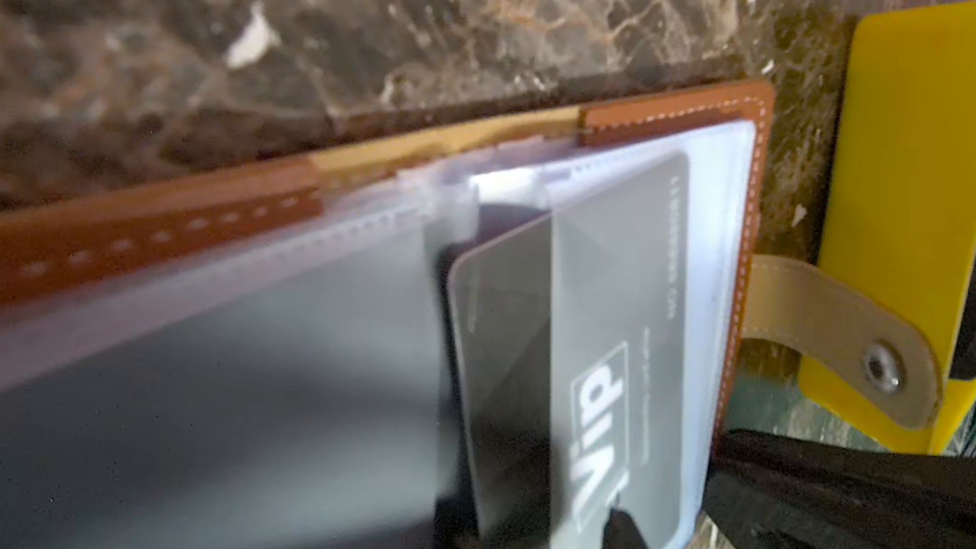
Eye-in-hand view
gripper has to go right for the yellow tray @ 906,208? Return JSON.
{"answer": true}
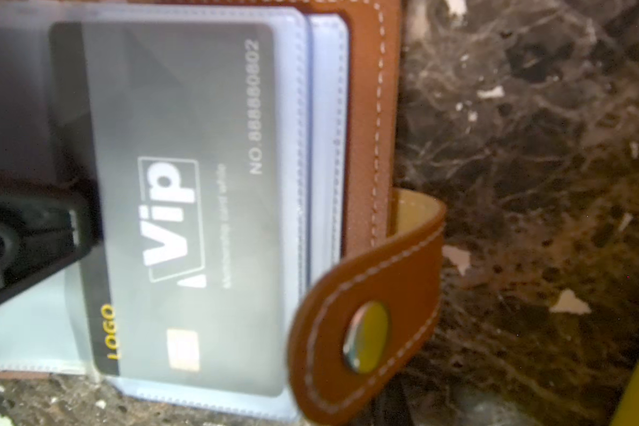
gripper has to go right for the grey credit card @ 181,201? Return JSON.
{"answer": false}
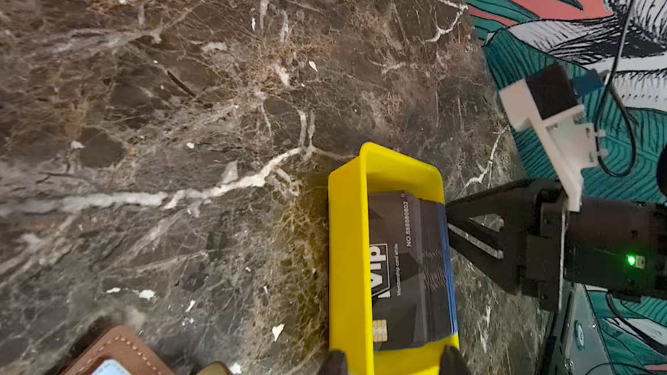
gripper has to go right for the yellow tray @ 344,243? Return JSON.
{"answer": false}
